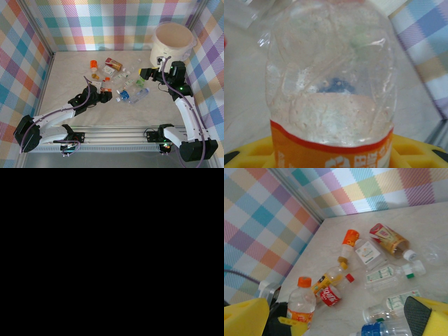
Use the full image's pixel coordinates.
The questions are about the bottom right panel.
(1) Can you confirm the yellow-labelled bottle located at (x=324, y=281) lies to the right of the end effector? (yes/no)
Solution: No.
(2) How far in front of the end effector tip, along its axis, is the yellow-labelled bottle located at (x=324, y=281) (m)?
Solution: About 0.342 metres.
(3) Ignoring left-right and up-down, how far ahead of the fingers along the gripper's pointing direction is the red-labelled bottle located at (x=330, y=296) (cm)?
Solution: Roughly 27.7 centimetres.
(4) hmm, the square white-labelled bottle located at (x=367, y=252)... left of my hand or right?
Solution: Going by the photo, right.
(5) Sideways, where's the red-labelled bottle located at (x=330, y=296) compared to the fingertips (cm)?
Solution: For the red-labelled bottle located at (x=330, y=296): 1.4 centimetres to the left.
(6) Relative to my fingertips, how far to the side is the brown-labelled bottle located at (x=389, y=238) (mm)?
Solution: It comes to 171 millimetres to the right.
